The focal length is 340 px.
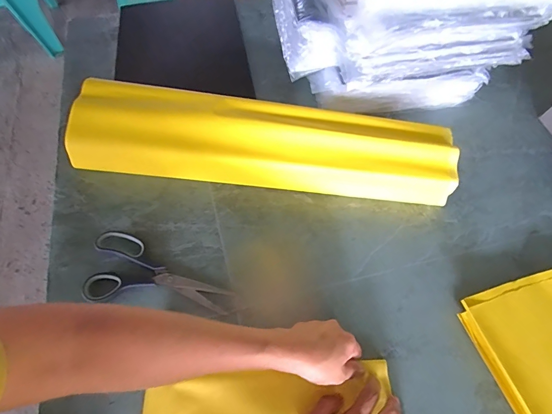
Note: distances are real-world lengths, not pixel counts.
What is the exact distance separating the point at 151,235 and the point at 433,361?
41.3 cm

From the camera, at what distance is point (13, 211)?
5.188 ft

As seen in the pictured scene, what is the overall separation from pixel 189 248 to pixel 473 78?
0.591 metres

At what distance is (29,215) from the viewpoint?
1593 millimetres

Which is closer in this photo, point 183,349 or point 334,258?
point 183,349

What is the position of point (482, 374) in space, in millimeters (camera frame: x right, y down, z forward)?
(252, 204, 415)

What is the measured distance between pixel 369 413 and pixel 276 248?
0.749ft

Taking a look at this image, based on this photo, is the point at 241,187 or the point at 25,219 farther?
the point at 25,219

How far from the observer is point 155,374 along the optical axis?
0.947 feet

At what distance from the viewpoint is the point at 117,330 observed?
0.900 feet

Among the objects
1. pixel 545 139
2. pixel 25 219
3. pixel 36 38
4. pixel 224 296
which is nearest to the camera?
pixel 224 296

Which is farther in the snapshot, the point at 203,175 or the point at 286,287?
the point at 203,175

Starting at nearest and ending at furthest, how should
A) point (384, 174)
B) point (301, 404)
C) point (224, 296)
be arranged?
point (301, 404) < point (224, 296) < point (384, 174)

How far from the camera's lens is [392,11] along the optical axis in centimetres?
48.3

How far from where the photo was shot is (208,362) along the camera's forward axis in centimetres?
30.7

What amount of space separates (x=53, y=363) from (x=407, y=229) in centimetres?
46.3

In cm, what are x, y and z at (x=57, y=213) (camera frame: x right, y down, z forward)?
(-33.4, 1.0, 52.1)

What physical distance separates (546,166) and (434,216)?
0.869 ft

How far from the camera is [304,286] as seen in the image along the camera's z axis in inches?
18.36

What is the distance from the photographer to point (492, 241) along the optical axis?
0.522m

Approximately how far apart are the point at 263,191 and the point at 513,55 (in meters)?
0.480

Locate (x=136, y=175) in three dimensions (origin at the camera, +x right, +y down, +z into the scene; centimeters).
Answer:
(-22.8, -5.2, 55.6)

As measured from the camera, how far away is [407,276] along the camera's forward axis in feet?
1.565
